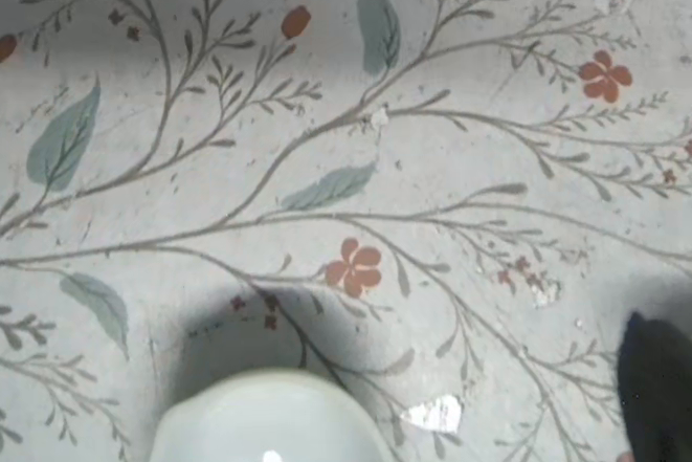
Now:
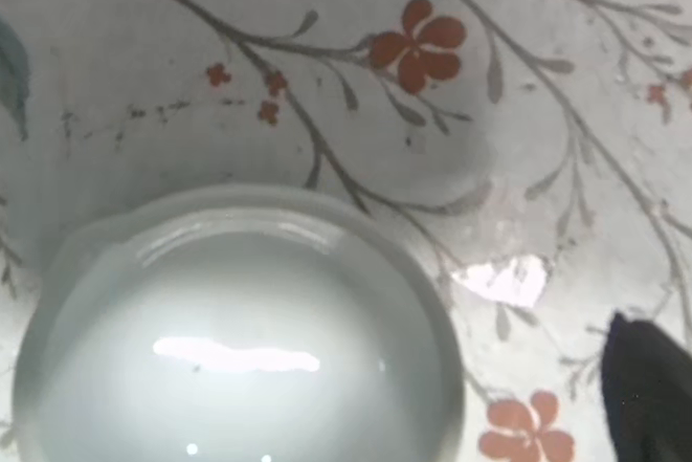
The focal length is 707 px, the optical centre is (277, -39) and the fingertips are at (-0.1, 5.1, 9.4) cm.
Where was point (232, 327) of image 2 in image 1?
out of view
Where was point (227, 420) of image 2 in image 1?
out of view
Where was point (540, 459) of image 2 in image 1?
out of view
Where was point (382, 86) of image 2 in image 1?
[336, 295]
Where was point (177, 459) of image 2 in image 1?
out of view
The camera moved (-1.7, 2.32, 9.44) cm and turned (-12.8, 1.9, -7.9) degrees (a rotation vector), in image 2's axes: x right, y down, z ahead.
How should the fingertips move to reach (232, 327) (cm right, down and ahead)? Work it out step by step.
In image 1: out of view, so can't triangulate
Depth: about 11.0 cm
Right of the camera: about -0.7 cm
Down from the camera: about 5.3 cm
From the fingertips = (right, down, depth) - fingertips = (-0.7, 5.3, 11.0) - (-0.1, 5.1, 9.4) = (-0.6, 0.2, 1.6) cm
If I closed now, would that point be between the fingertips? maybe
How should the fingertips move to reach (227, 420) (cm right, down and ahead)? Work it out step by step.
In image 1: out of view, so can't triangulate
Depth: about 11.2 cm
Right of the camera: about -0.8 cm
Down from the camera: about 6.8 cm
From the fingertips = (right, down, depth) - fingertips = (-0.8, 6.8, 11.2) - (-0.1, 5.1, 9.4) = (-0.7, 1.7, 1.8) cm
If I closed now, would that point be between the fingertips? no
